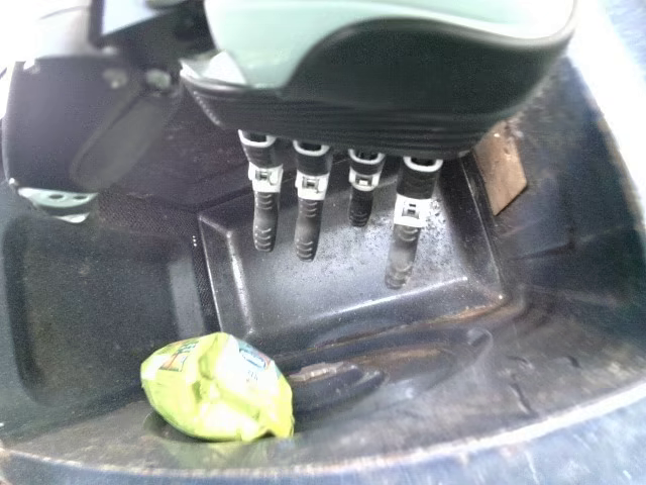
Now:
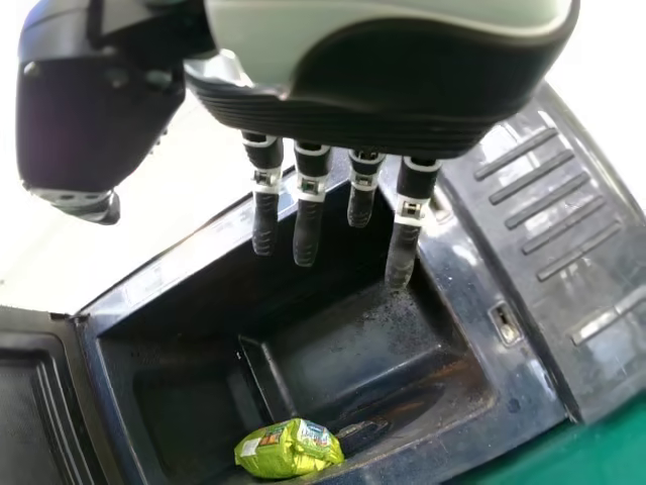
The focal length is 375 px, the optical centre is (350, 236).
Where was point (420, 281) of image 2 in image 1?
[457, 183]
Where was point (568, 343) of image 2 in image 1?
out of view
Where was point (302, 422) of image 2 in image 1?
[230, 344]
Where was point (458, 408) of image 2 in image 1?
[555, 376]
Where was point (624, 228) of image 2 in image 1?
out of view
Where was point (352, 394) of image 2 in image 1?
[332, 320]
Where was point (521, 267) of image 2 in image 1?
out of view
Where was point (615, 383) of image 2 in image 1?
out of view
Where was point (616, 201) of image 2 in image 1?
out of view
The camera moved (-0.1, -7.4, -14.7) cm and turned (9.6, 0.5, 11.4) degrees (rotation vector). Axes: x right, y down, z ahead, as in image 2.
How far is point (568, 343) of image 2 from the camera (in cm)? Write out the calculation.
Match in image 1: out of view, so can't triangulate
Depth ≈ 19.7 cm
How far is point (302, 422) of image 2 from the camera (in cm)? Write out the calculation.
Match in image 1: (230, 344)
Lens distortion: too large to triangulate
Depth ≈ 29.8 cm
